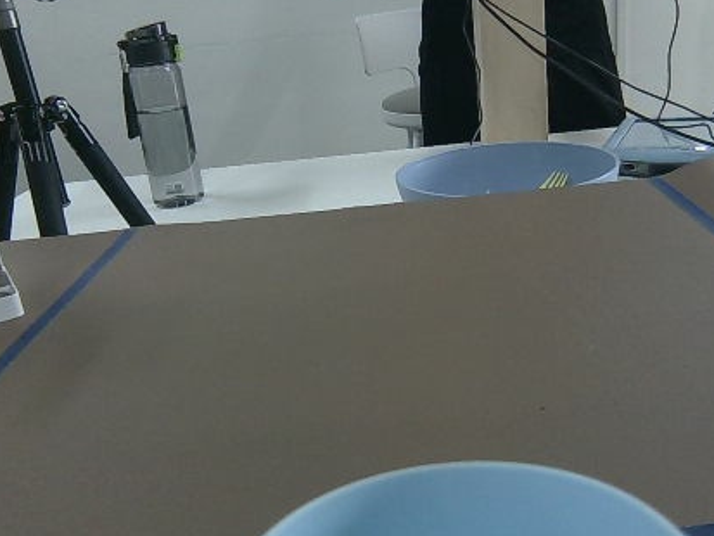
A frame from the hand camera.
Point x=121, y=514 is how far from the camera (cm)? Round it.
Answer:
29
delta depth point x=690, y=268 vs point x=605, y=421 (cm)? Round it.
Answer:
13
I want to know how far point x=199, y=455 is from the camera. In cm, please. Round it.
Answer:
32
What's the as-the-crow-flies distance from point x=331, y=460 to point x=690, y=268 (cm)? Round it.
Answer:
24
